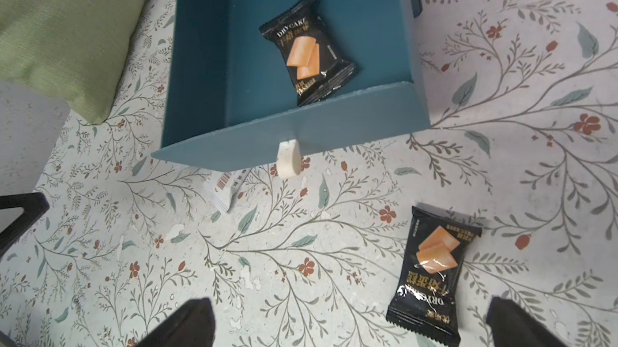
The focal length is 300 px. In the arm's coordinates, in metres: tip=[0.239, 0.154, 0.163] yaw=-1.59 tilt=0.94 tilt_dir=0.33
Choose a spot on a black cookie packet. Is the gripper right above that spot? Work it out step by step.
Black cookie packet: pixel (422, 307)
Spot straight below the gripper: (432, 300)
Offset right in the image ≈ -0.008 m
Offset up in the image ≈ -0.005 m
Image right, in the arm's axes = (cos(yaw), sin(yaw)) = (cos(-1.59), sin(-1.59)) = (-0.019, -1.000)
Image up, in the arm's axes = (-sin(yaw), cos(yaw)) = (1.000, -0.019)
Move = offset right * image right + offset up * image up = -0.008 * (-0.019, -1.000) + (-0.005) * (1.000, -0.019) = (-0.005, 0.008) m
Target = tip + move = (0.239, 0.154) + (-0.005, 0.008) = (0.234, 0.162) m
Distance to move = sqrt((-0.005)^2 + 0.008^2) = 0.009 m
Lined up (within 0.02 m)? 0.009 < 0.02, so yes
